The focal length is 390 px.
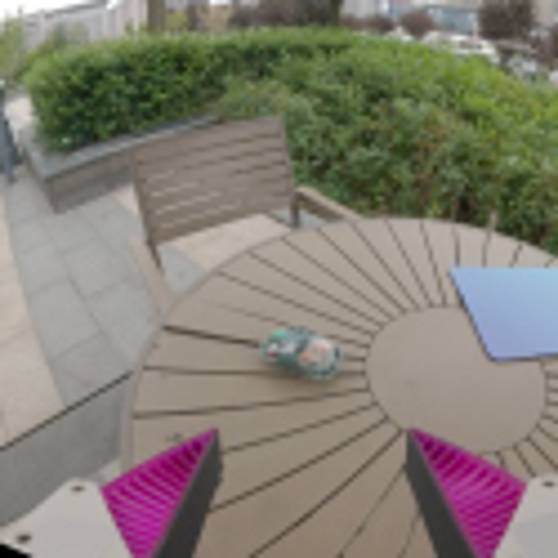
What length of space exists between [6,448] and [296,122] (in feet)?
7.97

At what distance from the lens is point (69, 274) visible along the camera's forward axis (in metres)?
2.02

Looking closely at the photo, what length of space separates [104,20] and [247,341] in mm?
5652

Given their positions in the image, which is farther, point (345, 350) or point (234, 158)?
point (234, 158)

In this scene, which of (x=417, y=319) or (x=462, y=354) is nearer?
(x=462, y=354)

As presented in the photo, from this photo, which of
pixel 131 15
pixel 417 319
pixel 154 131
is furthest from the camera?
pixel 131 15

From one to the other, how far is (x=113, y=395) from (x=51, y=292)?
869mm

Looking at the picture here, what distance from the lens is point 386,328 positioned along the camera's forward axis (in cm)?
50.9

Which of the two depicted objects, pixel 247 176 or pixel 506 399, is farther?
pixel 247 176

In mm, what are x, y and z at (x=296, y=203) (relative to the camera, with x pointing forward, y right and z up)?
(1224, 54, 241)

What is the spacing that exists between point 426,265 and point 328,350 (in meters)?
0.28

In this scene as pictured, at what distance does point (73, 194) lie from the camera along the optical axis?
2.69m

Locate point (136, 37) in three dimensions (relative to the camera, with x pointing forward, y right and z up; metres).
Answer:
(2.827, -1.333, 2.145)

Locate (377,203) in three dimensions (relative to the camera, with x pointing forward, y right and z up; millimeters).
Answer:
(2227, 572, 452)

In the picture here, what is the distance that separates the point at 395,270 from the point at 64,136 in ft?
10.30

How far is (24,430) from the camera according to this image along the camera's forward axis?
1.19 metres

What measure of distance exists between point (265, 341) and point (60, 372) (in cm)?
137.0

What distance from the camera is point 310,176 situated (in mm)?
2535

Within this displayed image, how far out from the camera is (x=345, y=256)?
0.65 meters

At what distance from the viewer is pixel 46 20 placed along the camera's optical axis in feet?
11.97

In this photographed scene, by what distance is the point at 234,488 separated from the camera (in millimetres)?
334

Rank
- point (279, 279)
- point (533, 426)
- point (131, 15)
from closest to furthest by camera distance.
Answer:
1. point (533, 426)
2. point (279, 279)
3. point (131, 15)

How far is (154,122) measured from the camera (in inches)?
125.73
